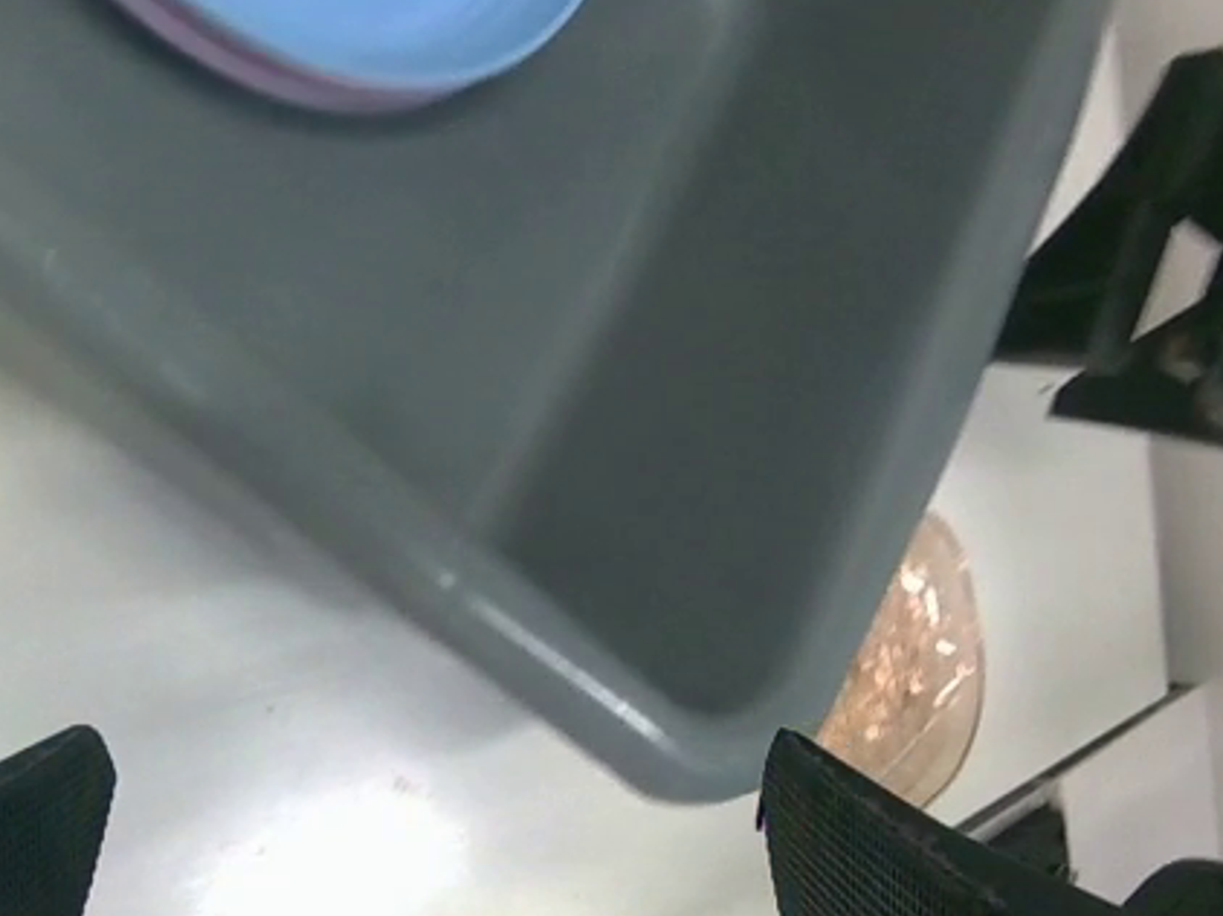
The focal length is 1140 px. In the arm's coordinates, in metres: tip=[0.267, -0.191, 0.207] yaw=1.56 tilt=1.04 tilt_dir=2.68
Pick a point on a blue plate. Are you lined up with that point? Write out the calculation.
Blue plate: at (439, 15)
Spot straight below the gripper: (27, 681)
Error right in the picture ≈ 0.105 m
Error up in the picture ≈ 0.197 m
Picture right, in the arm's axes = (cos(yaw), sin(yaw)) = (cos(1.56), sin(1.56)) = (0.011, 1.000)
Picture up, in the arm's axes = (-sin(yaw), cos(yaw)) = (-1.000, 0.011)
Move = error right · picture right + error up · picture up = 0.105 · (0.011, 1.000) + 0.197 · (-1.000, 0.011) = (-0.196, 0.107) m
Goal = tip + move = (0.267, -0.191) + (-0.196, 0.107) = (0.071, -0.084) m
Length of the move = √((-0.196)² + 0.107²) = 0.223 m
Lined up (within 0.02 m)? 0.223 ≥ 0.02, so no
